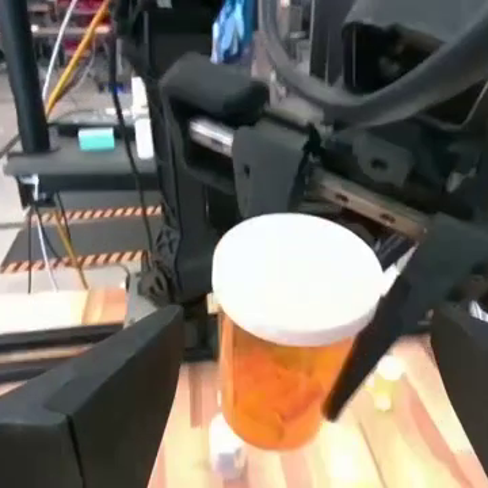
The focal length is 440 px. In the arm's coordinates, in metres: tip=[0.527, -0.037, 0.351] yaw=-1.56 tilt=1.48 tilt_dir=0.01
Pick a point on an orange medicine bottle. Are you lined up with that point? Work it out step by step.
Orange medicine bottle: at (297, 271)
Going straight down, the gripper lands at: (310, 324)
Error right in the image ≈ -0.003 m
Error up in the image ≈ 0.010 m
Image right, in the arm's axes = (cos(yaw), sin(yaw)) = (cos(-1.56), sin(-1.56)) = (0.011, -1.000)
Image up, in the arm's axes = (-sin(yaw), cos(yaw)) = (1.000, 0.011)
Move = error right × image right + error up × image up = -0.003 × (0.011, -1.000) + 0.010 × (1.000, 0.011) = (0.010, 0.003) m
Target = tip + move = (0.527, -0.037) + (0.010, 0.003) = (0.537, -0.034) m
Length of the move = √(0.010² + 0.003²) = 0.010 m
Lined up (within 0.02 m)? 0.010 < 0.02, so yes
